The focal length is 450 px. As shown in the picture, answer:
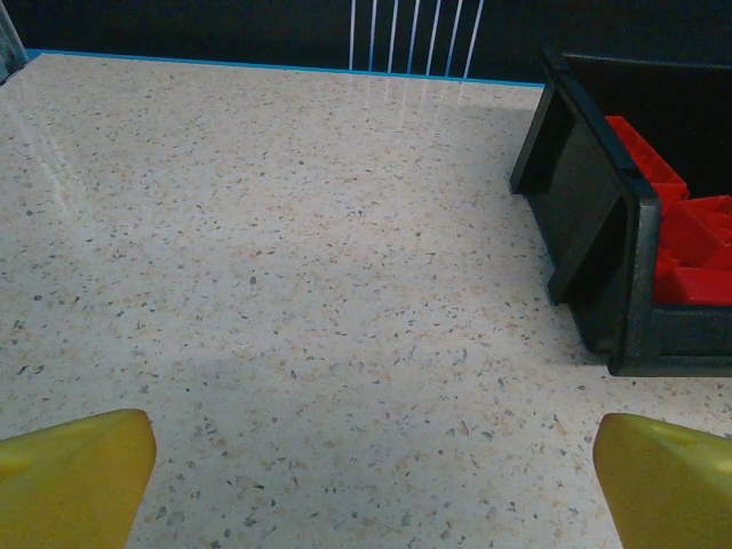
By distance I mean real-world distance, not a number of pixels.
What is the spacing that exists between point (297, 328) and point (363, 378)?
3.9 centimetres

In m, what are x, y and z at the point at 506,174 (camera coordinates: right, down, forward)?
(0.095, -0.068, 0.302)

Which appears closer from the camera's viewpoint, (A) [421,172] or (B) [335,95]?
(A) [421,172]

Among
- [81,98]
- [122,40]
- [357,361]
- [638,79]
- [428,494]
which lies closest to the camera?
[428,494]

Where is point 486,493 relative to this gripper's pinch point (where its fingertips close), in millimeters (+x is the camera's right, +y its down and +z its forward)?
(43, 46, 69)

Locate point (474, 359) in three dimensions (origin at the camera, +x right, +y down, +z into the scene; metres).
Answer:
(0.049, 0.039, 0.201)

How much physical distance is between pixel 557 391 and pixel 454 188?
5.70 inches

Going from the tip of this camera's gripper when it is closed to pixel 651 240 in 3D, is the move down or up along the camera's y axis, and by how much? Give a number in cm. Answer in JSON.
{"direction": "up", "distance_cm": 4.6}

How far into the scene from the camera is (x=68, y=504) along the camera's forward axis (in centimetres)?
7.0

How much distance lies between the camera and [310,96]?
35.8 centimetres

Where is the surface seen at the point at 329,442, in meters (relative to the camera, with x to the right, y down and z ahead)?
(-0.014, 0.065, 0.171)

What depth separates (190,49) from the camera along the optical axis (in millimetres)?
405

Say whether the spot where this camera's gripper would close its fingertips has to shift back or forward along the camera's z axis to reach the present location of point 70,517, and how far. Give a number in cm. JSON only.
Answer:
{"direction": "back", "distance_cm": 2.3}

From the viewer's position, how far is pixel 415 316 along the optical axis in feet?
0.705

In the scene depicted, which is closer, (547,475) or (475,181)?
(547,475)

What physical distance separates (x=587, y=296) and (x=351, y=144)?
0.186 metres

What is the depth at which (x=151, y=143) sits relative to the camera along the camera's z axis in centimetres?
29.9

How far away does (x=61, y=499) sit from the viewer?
0.068 m

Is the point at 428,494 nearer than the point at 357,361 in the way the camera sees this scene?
Yes

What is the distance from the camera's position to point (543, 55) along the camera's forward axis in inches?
9.70

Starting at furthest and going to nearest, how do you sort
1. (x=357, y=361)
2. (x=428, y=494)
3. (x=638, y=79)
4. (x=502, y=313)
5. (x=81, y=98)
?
(x=81, y=98) > (x=638, y=79) > (x=502, y=313) > (x=357, y=361) > (x=428, y=494)

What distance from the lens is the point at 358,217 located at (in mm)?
261

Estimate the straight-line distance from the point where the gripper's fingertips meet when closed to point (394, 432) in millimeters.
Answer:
88

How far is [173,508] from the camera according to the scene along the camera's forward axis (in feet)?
0.498

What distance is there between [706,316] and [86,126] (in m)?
0.374

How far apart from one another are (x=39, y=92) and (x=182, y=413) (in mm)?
308

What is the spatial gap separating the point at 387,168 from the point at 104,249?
17.4 cm
